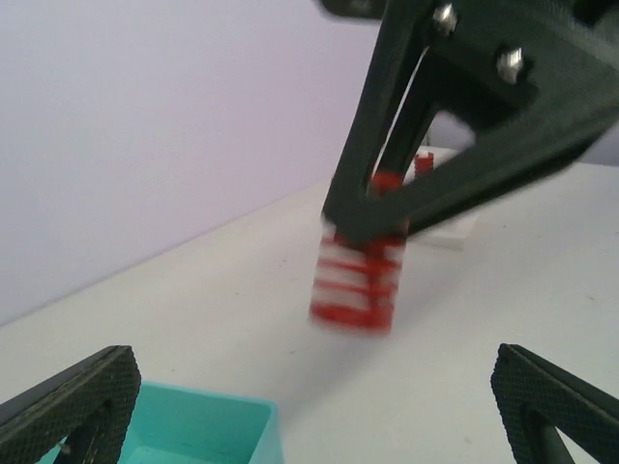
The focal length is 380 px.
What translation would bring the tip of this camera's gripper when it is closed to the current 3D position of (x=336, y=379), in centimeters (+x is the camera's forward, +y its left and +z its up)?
(21.4, -2.2, -8.3)

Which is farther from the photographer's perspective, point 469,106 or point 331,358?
point 331,358

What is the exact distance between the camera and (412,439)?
0.829ft

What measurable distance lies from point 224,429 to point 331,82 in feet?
2.013

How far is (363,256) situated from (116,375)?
75 mm

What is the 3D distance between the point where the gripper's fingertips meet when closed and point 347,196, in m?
0.053

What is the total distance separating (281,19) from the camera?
0.603m

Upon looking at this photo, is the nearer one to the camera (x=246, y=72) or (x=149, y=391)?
(x=149, y=391)

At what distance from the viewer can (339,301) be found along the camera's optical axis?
13.4 centimetres

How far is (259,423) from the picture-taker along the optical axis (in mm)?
226

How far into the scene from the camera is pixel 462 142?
770 millimetres

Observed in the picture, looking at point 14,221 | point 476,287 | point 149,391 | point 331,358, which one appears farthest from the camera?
point 14,221

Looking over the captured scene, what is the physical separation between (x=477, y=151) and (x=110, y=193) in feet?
1.764

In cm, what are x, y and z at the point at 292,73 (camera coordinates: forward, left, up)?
(64.2, 2.6, 27.5)

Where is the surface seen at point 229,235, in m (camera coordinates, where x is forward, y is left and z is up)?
(0.595, 0.123, 0.001)

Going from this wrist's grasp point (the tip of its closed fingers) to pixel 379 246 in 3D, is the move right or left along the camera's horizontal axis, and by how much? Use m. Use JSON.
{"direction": "right", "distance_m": 0.021}

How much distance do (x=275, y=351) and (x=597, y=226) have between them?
37.7cm

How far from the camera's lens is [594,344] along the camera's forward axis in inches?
11.32

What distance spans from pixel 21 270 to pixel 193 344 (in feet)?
0.935

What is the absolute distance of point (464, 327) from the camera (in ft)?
1.083

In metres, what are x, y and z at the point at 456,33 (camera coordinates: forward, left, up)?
(0.092, -0.036, 0.049)

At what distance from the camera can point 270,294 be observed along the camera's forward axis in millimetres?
434

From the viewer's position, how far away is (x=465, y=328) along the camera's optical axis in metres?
0.329

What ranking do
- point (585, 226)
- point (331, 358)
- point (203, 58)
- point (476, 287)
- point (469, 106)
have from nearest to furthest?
1. point (469, 106)
2. point (331, 358)
3. point (476, 287)
4. point (585, 226)
5. point (203, 58)

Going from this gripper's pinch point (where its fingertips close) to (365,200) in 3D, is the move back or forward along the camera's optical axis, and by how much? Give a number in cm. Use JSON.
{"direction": "forward", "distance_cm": 1.9}

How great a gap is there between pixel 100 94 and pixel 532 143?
1.763 ft

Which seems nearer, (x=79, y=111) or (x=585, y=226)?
(x=585, y=226)
